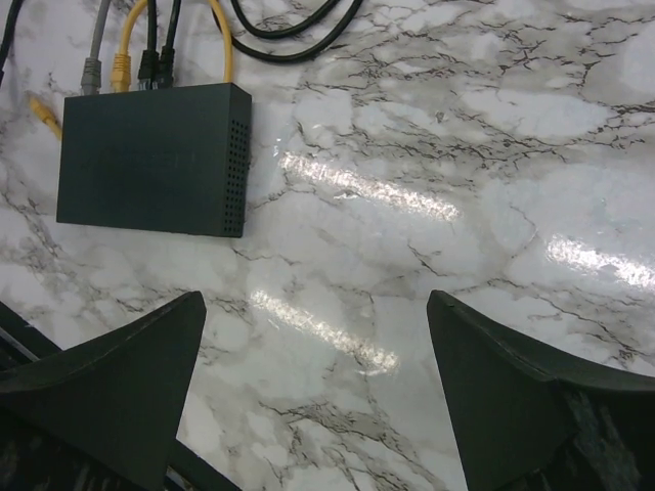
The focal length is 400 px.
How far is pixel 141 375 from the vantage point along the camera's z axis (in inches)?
3.91

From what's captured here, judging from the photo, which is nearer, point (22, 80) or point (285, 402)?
point (285, 402)

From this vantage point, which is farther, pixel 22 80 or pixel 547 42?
pixel 22 80

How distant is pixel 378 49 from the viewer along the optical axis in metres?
0.253

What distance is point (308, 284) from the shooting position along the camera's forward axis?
262mm

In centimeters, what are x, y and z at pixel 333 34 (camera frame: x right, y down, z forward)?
(0.2, -13.8, 25.8)

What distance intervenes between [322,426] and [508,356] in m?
0.195

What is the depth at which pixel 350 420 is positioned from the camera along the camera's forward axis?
246 mm

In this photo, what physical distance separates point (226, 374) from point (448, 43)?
0.848 ft

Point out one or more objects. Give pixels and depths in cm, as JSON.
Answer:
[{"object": "white marble tabletop", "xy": [430, 153], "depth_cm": 23.7}]

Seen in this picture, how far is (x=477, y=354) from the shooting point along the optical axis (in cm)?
10.0

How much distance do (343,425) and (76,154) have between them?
0.915 feet

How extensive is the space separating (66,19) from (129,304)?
27.6 cm

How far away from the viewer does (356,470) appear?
0.242 meters

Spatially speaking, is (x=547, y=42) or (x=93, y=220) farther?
(x=93, y=220)

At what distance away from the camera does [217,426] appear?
28.2cm

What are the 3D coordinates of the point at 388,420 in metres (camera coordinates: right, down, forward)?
(0.034, 0.103, 0.237)

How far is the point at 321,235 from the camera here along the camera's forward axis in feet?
0.853
